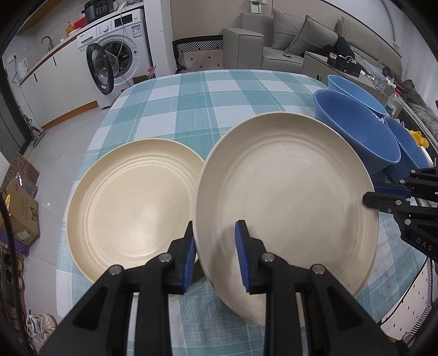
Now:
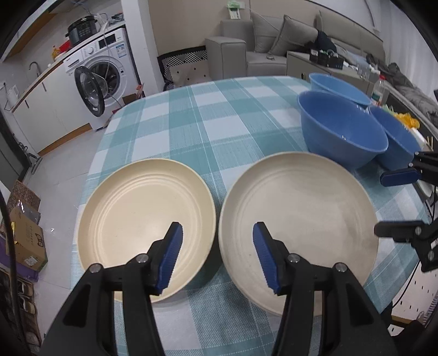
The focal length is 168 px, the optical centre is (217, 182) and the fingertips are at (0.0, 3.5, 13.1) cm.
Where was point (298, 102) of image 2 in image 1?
[314, 99]
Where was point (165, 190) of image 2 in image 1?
[166, 173]
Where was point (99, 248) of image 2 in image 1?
[89, 228]
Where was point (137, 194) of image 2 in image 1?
[135, 174]
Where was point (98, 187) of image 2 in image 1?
[95, 163]
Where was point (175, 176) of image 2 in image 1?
[177, 159]
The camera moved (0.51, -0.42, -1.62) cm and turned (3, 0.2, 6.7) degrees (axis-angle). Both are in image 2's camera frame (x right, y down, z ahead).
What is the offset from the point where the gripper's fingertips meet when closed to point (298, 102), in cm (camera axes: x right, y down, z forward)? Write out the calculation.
Same point in image 1: (314, 99)
Lens distortion: too large to triangulate
Estimated depth ~ 20.5 cm
Right of the camera ~ 11.7 cm
Down from the camera ~ -11.6 cm
From the fingertips = (right, down, depth) - fingertips = (11.7, -11.6, 20.5) - (0.0, 3.5, 13.1) = (11.7, -15.1, 7.4) cm
Would closing now pinch that exact spot? no
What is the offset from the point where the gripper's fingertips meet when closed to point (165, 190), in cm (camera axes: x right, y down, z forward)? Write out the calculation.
Same point in image 1: (166, 173)
Lens distortion: small
Corrected for the turn = (166, 173) rotated by (-3, -0.2, -6.7) degrees = (165, 188)
Parallax in y = 188 - 190 = -2 px, too small to triangulate
Estimated depth ~ 22.7 cm
Right of the camera ~ -7.3 cm
Down from the camera ~ 1.1 cm
From the fingertips = (right, down, depth) - fingertips = (-7.3, 1.1, 22.7) - (0.0, 3.5, 13.1) = (-7.3, -2.4, 9.6) cm
Would closing now pinch that exact spot? no
